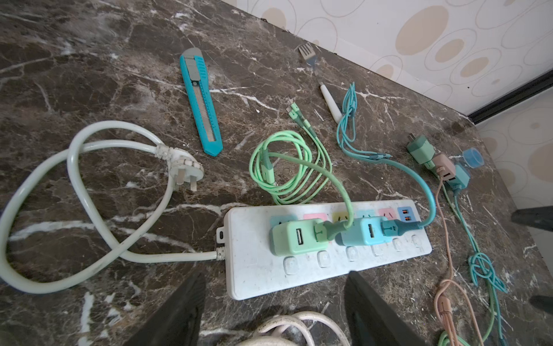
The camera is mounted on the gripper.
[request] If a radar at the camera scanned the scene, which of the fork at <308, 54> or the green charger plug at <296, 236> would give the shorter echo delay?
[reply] the green charger plug
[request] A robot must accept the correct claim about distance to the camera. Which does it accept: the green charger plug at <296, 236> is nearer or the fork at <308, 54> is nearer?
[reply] the green charger plug is nearer
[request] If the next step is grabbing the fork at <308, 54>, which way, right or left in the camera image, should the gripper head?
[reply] right
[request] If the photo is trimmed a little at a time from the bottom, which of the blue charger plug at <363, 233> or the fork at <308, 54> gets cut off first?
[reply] the blue charger plug
